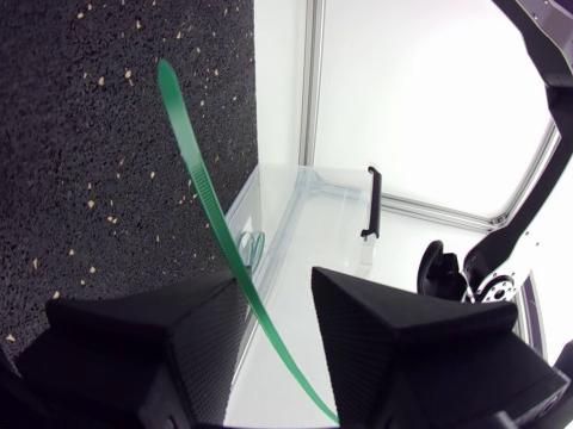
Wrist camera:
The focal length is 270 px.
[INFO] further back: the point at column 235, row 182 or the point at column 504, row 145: The point at column 504, row 145.
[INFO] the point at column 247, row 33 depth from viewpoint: 0.255 m.
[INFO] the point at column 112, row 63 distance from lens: 0.112 m.
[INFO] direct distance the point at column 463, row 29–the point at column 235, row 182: 0.642 m.
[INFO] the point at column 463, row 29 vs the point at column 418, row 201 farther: The point at column 418, row 201.
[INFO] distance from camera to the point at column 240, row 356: 0.493 m.
